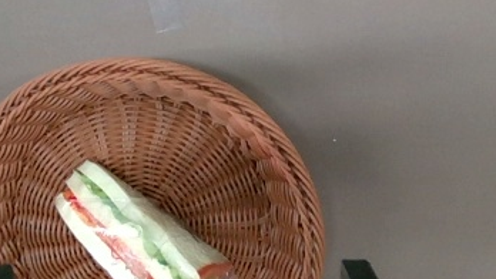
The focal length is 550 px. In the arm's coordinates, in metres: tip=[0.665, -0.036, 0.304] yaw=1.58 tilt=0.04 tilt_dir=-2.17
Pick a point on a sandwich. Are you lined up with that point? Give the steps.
Sandwich: at (137, 245)
Where the gripper would land: (209, 91)
Offset right in the image ≈ -0.051 m
Offset up in the image ≈ -0.104 m
Image right, in the arm's axes = (cos(yaw), sin(yaw)) = (cos(1.58), sin(1.58)) = (-0.009, 1.000)
Image up, in the arm's axes = (-sin(yaw), cos(yaw)) = (-1.000, -0.009)
Move = offset right × image right + offset up × image up = -0.051 × (-0.009, 1.000) + (-0.104) × (-1.000, -0.009) = (0.104, -0.050) m
Target = tip + move = (0.665, -0.036) + (0.104, -0.050) = (0.769, -0.086) m
Distance to move = √(0.104² + (-0.050)²) = 0.115 m
Lined up (within 0.02 m)? 0.115 ≥ 0.02, so no
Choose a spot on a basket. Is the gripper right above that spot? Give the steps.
Basket: at (26, 144)
Where the gripper would land: (209, 91)
Offset right in the image ≈ -0.155 m
Offset up in the image ≈ -0.052 m
Image right, in the arm's axes = (cos(yaw), sin(yaw)) = (cos(1.58), sin(1.58)) = (-0.009, 1.000)
Image up, in the arm's axes = (-sin(yaw), cos(yaw)) = (-1.000, -0.009)
Move = offset right × image right + offset up × image up = -0.155 × (-0.009, 1.000) + (-0.052) × (-1.000, -0.009) = (0.053, -0.155) m
Target = tip + move = (0.665, -0.036) + (0.053, -0.155) = (0.718, -0.191) m
Distance to move = √(0.053² + (-0.155)²) = 0.164 m
Lined up (within 0.02 m)? 0.164 ≥ 0.02, so no
